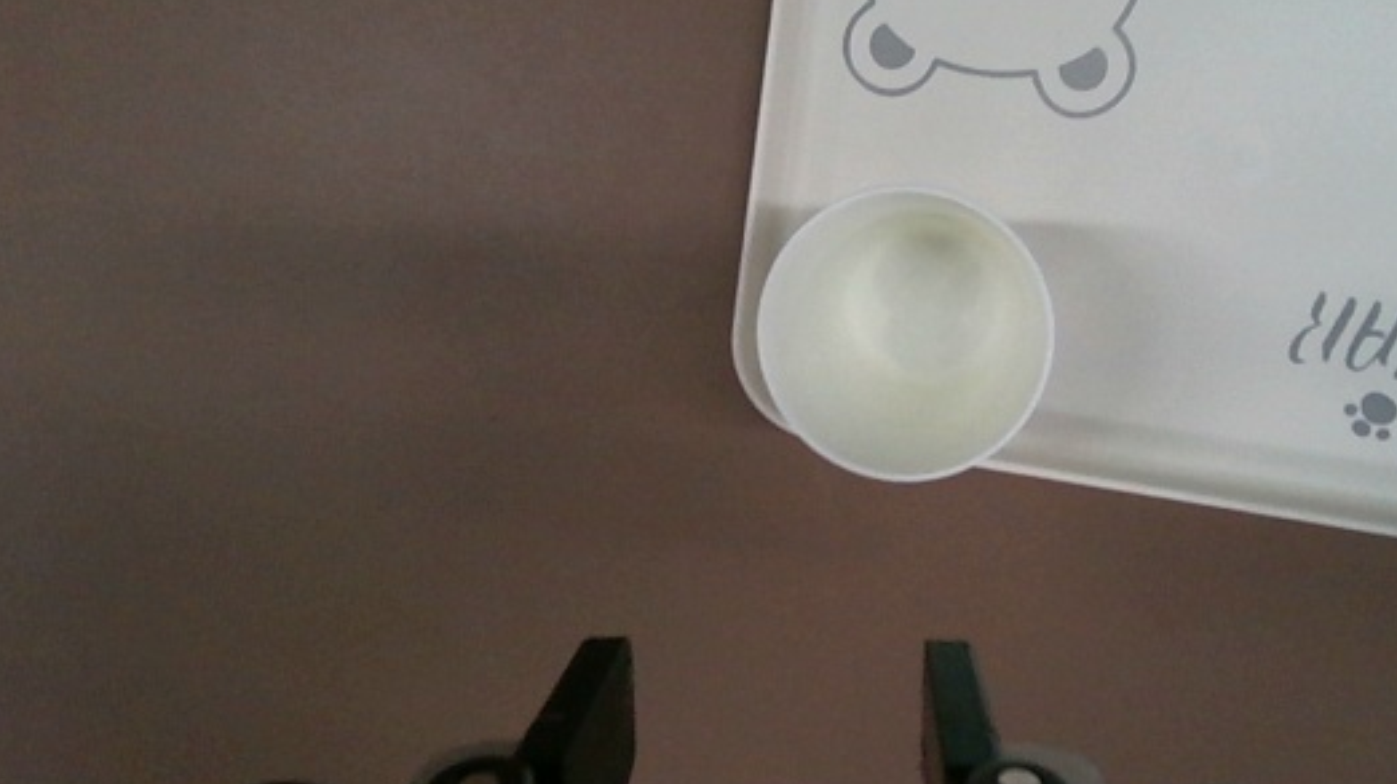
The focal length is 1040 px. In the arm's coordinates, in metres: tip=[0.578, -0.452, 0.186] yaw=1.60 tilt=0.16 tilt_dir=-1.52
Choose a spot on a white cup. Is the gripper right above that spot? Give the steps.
White cup: pixel (903, 306)
Spot straight below the gripper: (898, 465)
Offset right in the image: about 0.003 m
Offset up in the image: about 0.055 m
Image right, in the arm's axes = (cos(yaw), sin(yaw)) = (cos(1.60), sin(1.60)) = (-0.029, 1.000)
Image up, in the arm's axes = (-sin(yaw), cos(yaw)) = (-1.000, -0.029)
Move = offset right * image right + offset up * image up = 0.003 * (-0.029, 1.000) + 0.055 * (-1.000, -0.029) = (-0.055, 0.001) m
Goal = tip + move = (0.578, -0.452) + (-0.055, 0.001) = (0.523, -0.451) m
Length of the move = sqrt((-0.055)^2 + 0.001^2) = 0.055 m
Lined up (within 0.02 m)? 0.055 >= 0.02, so no
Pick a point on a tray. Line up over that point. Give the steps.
Tray: pixel (1307, 60)
Spot straight below the gripper: (898, 465)
Offset right in the image: about 0.130 m
Offset up in the image: about 0.130 m
Image right, in the arm's axes = (cos(yaw), sin(yaw)) = (cos(1.60), sin(1.60)) = (-0.029, 1.000)
Image up, in the arm's axes = (-sin(yaw), cos(yaw)) = (-1.000, -0.029)
Move = offset right * image right + offset up * image up = 0.130 * (-0.029, 1.000) + 0.130 * (-1.000, -0.029) = (-0.134, 0.126) m
Goal = tip + move = (0.578, -0.452) + (-0.134, 0.126) = (0.444, -0.326) m
Length of the move = sqrt((-0.134)^2 + 0.126^2) = 0.184 m
Lined up before moving (within 0.02 m)? 0.184 >= 0.02, so no
